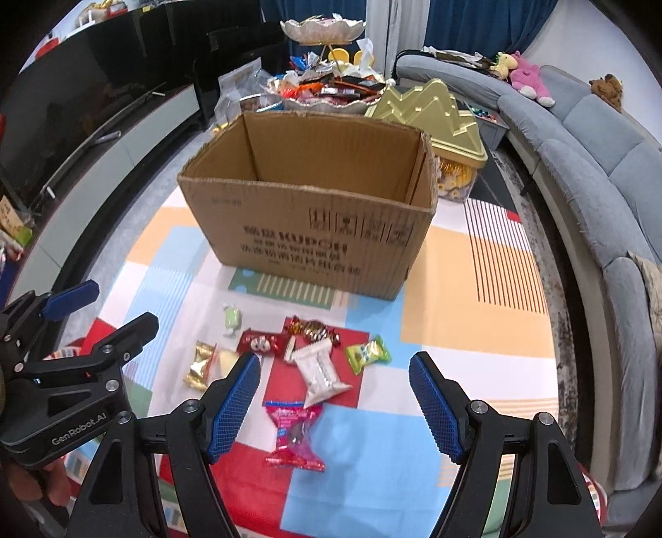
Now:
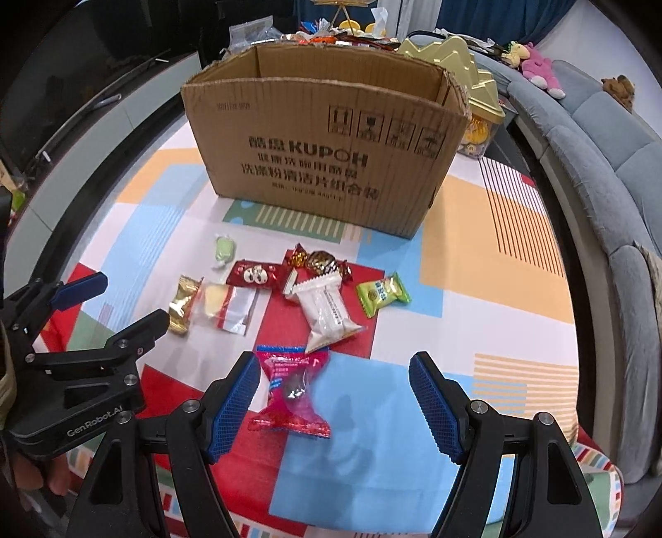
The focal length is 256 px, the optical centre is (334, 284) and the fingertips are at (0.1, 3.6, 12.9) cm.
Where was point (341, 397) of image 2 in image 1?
[334, 441]
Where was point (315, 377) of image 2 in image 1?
[312, 426]
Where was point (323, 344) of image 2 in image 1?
[318, 401]
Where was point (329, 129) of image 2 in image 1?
[311, 225]
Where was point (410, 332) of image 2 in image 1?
[392, 384]
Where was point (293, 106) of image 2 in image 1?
[278, 207]
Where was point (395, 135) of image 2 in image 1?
[368, 230]
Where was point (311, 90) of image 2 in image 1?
[292, 196]
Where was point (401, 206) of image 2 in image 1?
[380, 279]
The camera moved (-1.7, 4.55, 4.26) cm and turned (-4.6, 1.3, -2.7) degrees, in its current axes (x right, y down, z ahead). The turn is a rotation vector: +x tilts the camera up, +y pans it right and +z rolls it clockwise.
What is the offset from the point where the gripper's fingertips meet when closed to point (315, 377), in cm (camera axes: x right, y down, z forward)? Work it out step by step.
Match in image 1: (312, 426)
Lens distortion: too large to triangulate
Estimated depth ≈ 19.4 cm
Right of the camera ≈ -1.5 cm
Down from the camera ≈ 7.4 cm
Offset = (right, down, depth) − fingertips = (-1.5, 7.4, 19.4) − (0.1, 3.6, 12.9) = (-1.6, 3.8, 6.5) cm
Between the fingers? no
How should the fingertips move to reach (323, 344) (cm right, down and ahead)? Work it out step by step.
Match in image 1: (318, 401)
Lens distortion: too large to triangulate
Estimated depth ≈ 18.2 cm
Right of the camera = (x − centre x) × depth ÷ focal length = (323 − 334) × 18.2 ÷ 256 = -0.8 cm
Down from the camera = (y − centre y) × depth ÷ focal length = (344 − 284) × 18.2 ÷ 256 = 4.3 cm
Offset = (right, down, depth) − fingertips = (-0.8, 4.3, 18.2) − (0.1, 3.6, 12.9) = (-0.9, 0.7, 5.3) cm
Between the fingers? no
